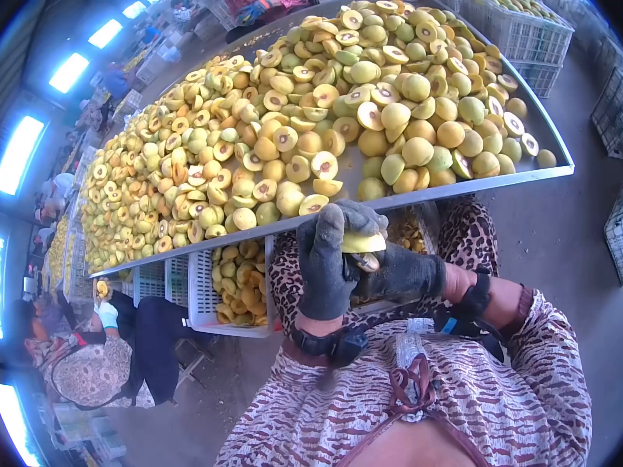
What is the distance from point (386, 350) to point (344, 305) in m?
0.108

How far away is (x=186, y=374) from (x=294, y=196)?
38.51 inches

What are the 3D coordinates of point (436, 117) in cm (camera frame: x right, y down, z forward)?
(25.9, -24.3, 40.6)

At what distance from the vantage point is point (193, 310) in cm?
74.0

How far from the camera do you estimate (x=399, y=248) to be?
0.292 meters

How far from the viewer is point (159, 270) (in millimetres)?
1136

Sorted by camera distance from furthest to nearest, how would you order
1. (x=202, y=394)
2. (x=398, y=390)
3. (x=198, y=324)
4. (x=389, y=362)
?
1. (x=202, y=394)
2. (x=198, y=324)
3. (x=389, y=362)
4. (x=398, y=390)

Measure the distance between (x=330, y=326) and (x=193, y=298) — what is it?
2.140ft

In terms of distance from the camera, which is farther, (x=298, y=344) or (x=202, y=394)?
(x=202, y=394)

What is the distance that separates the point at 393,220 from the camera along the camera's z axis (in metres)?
0.840

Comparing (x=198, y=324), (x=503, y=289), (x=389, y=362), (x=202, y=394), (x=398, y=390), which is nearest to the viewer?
(x=398, y=390)

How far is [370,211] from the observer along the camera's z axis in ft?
0.836

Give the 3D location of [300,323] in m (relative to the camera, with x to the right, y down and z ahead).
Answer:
(-0.014, 0.116, 0.294)

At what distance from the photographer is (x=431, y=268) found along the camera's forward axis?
0.885 feet

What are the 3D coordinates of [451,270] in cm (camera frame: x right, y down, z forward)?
(17.8, 4.6, 26.5)

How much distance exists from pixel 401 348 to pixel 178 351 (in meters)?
1.345

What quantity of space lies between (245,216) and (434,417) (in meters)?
0.515

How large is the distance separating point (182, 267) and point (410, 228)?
0.950 metres

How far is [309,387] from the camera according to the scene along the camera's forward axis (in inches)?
11.69

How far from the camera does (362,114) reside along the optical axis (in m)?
0.441

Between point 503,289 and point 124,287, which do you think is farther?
point 124,287

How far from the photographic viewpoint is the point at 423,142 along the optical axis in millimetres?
389

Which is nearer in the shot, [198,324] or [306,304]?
[306,304]
